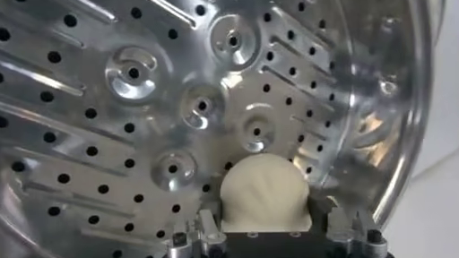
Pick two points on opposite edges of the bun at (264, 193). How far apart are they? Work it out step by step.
Actual span ≈ 6.9 cm
Edges: (220, 193), (308, 193)
Span in pixels = 308 − 220 = 88 px
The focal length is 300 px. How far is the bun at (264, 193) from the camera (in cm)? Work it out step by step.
Depth = focal length × actual span / span in pixels = 300 × 6.9 / 88 = 23.5 cm
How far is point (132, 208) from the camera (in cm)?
21.4
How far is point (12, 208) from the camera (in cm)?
18.0
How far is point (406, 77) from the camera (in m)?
0.212
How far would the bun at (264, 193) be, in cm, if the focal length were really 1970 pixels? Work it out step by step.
Depth = focal length × actual span / span in pixels = 1970 × 6.9 / 88 = 154.5 cm
